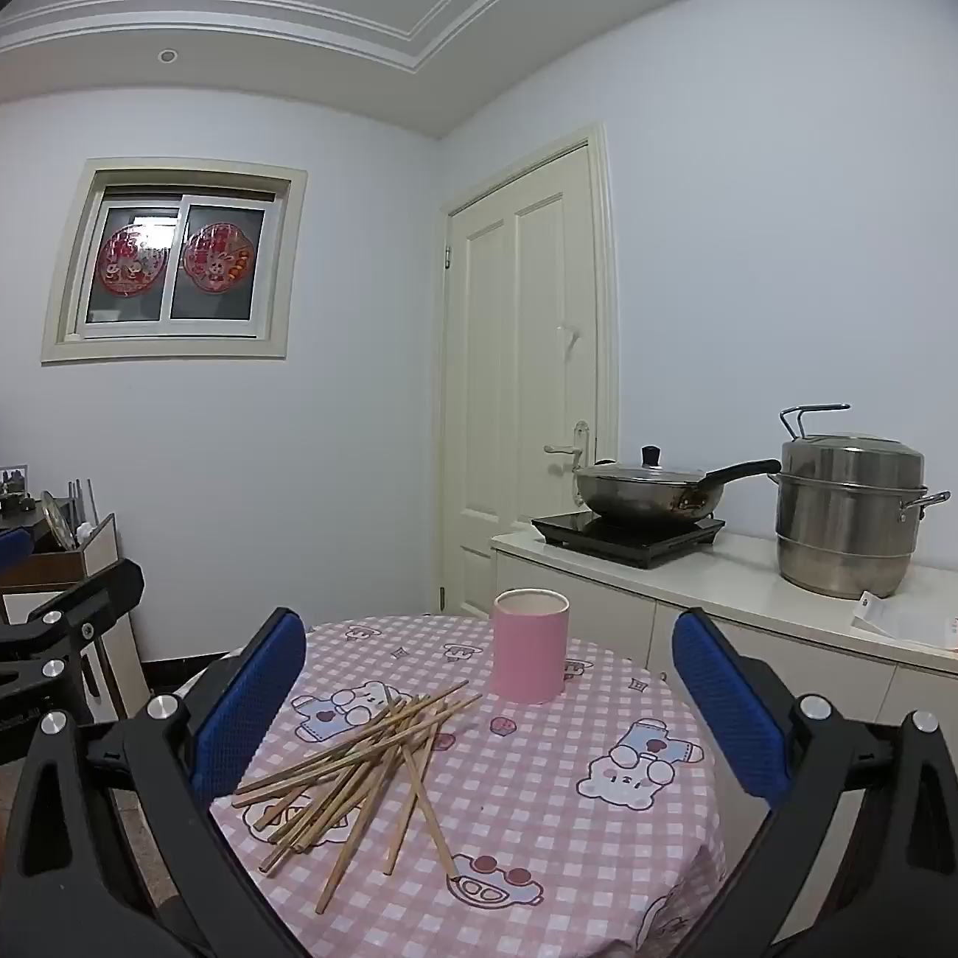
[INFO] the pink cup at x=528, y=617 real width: 7.7 centimeters.
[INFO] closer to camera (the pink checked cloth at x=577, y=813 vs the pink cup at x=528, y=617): The pink checked cloth.
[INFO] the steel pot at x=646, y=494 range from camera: 78.3 centimeters.
